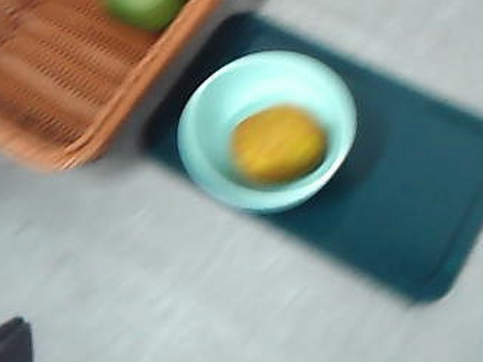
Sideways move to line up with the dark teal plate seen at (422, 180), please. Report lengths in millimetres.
right: 114mm
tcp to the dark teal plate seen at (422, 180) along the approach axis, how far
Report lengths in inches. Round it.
14in
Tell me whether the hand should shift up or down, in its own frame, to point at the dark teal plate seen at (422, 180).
down
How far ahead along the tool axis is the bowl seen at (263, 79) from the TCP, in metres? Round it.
0.39m
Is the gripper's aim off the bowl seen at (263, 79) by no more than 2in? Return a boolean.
true
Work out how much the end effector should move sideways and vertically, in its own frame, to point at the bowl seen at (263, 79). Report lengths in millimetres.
left: 7mm and down: 39mm
